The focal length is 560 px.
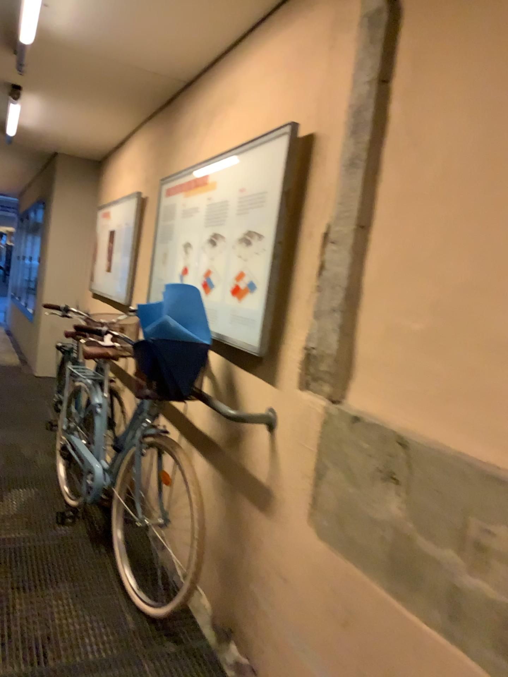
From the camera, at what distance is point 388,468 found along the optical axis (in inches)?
60.4

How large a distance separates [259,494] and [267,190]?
1.19 metres

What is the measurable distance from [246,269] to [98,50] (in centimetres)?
176

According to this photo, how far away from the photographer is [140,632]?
212 centimetres

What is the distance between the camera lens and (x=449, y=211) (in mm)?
1467

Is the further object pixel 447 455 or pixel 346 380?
pixel 346 380

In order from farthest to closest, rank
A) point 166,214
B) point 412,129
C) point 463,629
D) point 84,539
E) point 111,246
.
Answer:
1. point 111,246
2. point 166,214
3. point 84,539
4. point 412,129
5. point 463,629

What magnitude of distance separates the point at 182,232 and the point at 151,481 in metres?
1.48

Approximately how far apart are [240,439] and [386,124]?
1336 millimetres

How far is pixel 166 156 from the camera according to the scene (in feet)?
12.3

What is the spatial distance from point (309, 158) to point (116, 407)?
1658mm

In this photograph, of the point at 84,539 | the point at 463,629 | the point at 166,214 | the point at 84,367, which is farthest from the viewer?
the point at 166,214

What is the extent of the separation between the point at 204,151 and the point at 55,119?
84.2 inches

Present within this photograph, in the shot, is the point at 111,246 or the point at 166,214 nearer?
the point at 166,214

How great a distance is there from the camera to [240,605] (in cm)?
215

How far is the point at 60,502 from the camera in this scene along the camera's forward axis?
3117mm

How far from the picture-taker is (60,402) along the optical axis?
3.29m

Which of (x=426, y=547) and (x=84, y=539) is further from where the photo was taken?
(x=84, y=539)

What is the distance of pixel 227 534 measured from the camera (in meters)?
2.35

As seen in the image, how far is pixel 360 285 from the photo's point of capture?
1.79 metres

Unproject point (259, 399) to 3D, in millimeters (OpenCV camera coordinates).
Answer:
(25, 271, 2213)

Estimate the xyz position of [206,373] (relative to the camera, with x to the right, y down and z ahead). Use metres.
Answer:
(-0.22, 0.19, 2.58)

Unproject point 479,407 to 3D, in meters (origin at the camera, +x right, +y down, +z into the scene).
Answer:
(0.55, 0.18, 1.35)
